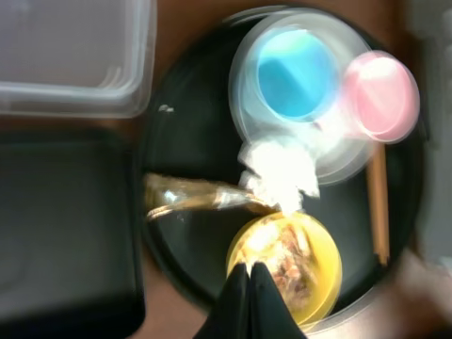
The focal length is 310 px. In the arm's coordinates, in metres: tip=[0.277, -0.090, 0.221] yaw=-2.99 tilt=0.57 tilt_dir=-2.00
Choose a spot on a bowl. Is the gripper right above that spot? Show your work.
Bowl: pixel (324, 268)
Where the gripper would land: (179, 205)
Gap right in the image: about 0.143 m
Gap up in the image: about -0.065 m
Image right, in the arm's axes = (cos(yaw), sin(yaw)) = (cos(-2.99), sin(-2.99)) = (-0.989, -0.151)
Image up, in the arm's axes = (-sin(yaw), cos(yaw)) = (0.151, -0.989)
Move = gap right * image right + gap up * image up = 0.143 * (-0.989, -0.151) + (-0.065) * (0.151, -0.989) = (-0.151, 0.043) m
Target = tip + move = (0.277, -0.090) + (-0.151, 0.043) = (0.126, -0.047) m
Length of the move = sqrt((-0.151)^2 + 0.043^2) = 0.157 m
Lined up (within 0.02 m)? 0.157 >= 0.02, so no
